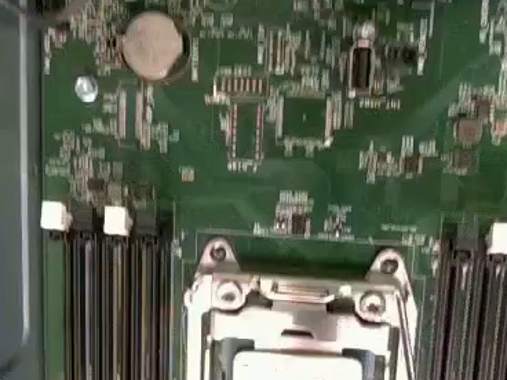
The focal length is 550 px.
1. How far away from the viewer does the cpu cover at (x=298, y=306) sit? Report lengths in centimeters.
17.5cm
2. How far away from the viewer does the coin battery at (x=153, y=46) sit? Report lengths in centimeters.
17.0cm
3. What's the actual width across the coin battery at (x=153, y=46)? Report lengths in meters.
0.019m
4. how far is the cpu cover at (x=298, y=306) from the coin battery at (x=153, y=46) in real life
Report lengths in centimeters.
9.4cm
